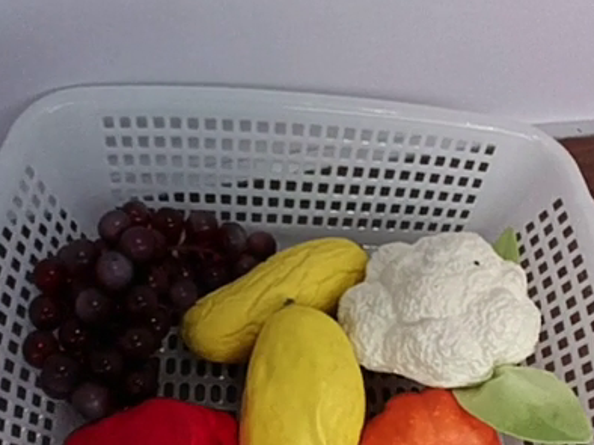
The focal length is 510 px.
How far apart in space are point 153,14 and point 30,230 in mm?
147

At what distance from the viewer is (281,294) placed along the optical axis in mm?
276

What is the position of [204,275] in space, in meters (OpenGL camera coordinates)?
(-0.057, -0.032, -0.305)

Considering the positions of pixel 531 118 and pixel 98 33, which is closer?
pixel 98 33

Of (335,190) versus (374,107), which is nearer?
(374,107)

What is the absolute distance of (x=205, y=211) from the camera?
30.7cm

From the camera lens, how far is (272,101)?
28.7 cm

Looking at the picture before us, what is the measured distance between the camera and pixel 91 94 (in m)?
0.278

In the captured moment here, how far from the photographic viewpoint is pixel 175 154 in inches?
12.05

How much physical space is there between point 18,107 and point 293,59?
0.638 feet

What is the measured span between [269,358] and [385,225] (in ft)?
0.479

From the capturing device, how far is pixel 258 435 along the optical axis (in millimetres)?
228

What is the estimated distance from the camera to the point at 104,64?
0.303 metres

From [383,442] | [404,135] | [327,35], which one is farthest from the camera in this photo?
[327,35]

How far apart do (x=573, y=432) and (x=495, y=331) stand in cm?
6.3

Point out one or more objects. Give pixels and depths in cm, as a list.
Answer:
- fake food (300, 417): 22.3 cm

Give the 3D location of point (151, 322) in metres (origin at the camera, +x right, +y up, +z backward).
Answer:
(-0.078, -0.053, -0.262)

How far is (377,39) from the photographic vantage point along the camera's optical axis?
35.2 cm
